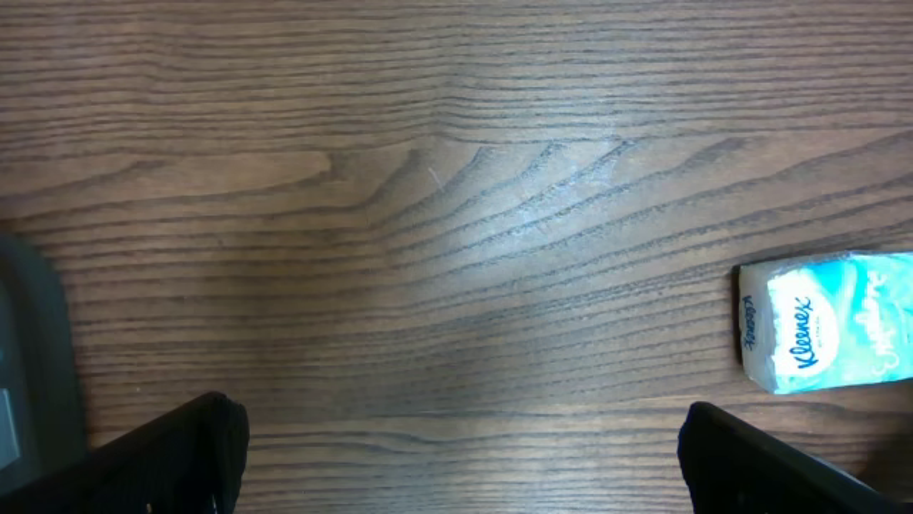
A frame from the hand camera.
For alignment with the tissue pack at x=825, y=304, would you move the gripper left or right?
That's right.

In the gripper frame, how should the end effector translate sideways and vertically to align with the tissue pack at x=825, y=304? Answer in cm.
Move 14.9cm right and 2.6cm down.

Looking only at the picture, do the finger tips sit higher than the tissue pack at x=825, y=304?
No.

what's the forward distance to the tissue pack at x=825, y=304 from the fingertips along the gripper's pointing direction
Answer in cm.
8.7cm more.

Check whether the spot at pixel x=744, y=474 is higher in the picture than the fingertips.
No.

